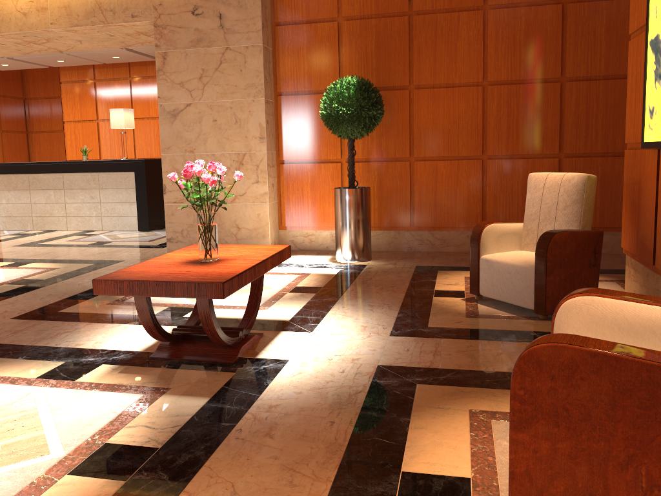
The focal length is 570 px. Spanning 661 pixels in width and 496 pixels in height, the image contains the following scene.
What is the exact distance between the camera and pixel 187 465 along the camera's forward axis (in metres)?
2.14

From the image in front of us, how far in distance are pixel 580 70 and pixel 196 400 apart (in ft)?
17.3

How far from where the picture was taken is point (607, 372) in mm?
1553

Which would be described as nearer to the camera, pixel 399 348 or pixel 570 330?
pixel 570 330

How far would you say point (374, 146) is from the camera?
6.59 metres

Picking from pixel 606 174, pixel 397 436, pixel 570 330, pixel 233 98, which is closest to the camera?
pixel 570 330

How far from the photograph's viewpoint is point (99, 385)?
2.92m

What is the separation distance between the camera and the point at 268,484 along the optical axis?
200cm

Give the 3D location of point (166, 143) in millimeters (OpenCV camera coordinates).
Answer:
(-1947, -976, 6805)

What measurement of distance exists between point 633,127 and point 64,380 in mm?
4064

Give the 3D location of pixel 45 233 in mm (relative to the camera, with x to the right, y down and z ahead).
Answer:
(-4598, 135, 9229)

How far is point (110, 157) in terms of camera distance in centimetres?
1167

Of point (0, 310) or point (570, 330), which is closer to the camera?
point (570, 330)

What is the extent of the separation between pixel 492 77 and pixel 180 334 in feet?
14.7

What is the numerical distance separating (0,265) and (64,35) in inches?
118

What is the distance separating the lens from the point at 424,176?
6511 mm

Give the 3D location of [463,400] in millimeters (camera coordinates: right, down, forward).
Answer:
(616, 808, 2642)

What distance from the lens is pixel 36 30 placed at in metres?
7.00

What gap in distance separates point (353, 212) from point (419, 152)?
3.81 feet

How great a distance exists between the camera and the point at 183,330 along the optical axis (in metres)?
3.47

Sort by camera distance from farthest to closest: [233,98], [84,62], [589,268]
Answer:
[84,62], [233,98], [589,268]

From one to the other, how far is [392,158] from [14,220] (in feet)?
22.5

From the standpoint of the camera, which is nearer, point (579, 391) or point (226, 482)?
point (579, 391)
